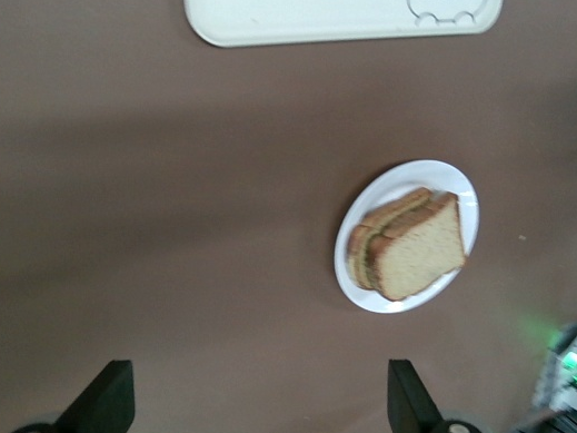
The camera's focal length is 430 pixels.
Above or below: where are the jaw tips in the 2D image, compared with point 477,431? Above.
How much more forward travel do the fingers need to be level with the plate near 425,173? 15.7 in.
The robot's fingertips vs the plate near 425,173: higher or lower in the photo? Lower.
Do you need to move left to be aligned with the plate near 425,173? No.
